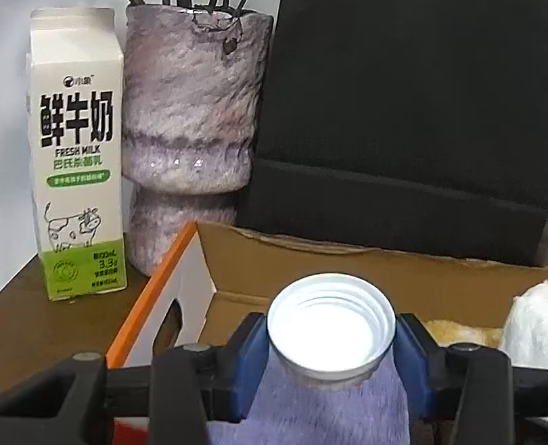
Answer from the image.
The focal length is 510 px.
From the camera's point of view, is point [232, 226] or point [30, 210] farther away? Point [30, 210] is the more distant one.
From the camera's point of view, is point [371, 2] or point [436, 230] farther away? Point [436, 230] is the more distant one.
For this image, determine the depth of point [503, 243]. 390 millimeters.
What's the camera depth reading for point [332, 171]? 392 millimeters.
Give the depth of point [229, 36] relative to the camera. Looks like 352 millimeters.
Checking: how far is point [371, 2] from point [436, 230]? Around 188 millimeters, point to point.
